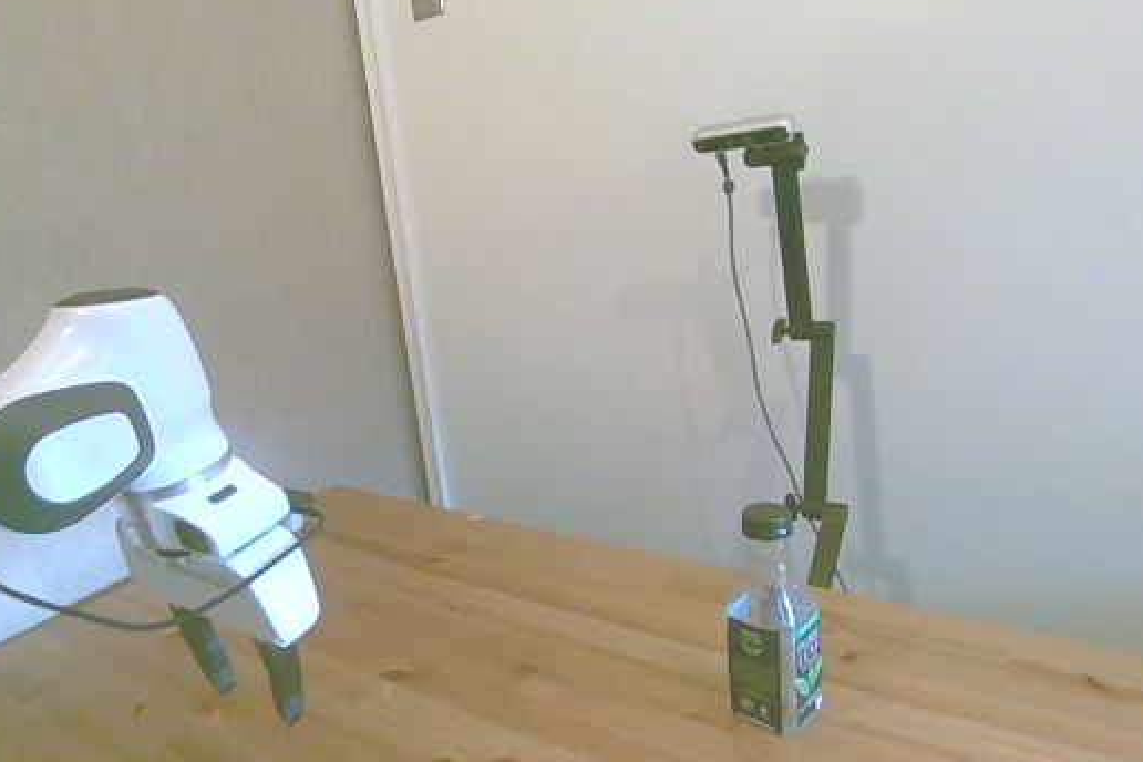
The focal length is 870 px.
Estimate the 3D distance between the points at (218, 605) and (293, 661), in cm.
7.1
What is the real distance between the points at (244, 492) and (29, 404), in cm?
15.2
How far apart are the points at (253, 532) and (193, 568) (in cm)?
9.3
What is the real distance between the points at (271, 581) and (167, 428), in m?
0.124
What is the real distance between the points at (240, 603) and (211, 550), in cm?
5.9
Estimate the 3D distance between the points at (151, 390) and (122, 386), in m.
0.025
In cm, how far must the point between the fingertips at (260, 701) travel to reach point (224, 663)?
4.6
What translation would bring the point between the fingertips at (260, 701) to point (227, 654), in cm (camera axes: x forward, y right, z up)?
2.0, -3.2, 3.1
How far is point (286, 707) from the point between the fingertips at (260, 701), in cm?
5.4
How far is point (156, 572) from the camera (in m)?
0.686
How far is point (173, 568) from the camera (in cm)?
66.2
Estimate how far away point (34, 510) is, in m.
0.510
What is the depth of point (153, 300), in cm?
57.9
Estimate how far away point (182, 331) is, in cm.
59.4
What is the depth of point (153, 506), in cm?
59.5
